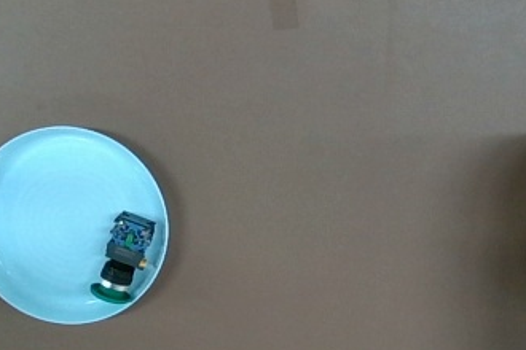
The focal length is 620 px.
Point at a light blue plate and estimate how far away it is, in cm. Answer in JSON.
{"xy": [50, 191], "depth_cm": 56.8}
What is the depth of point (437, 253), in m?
0.574
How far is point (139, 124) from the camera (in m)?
0.559
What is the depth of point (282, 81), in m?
0.551
